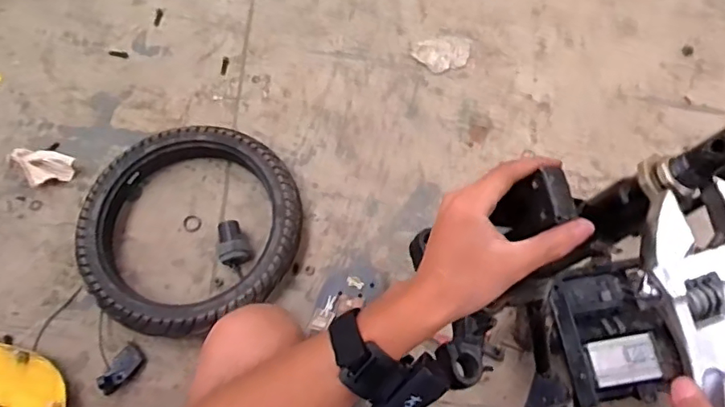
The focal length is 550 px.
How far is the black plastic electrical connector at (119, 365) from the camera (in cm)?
85.9
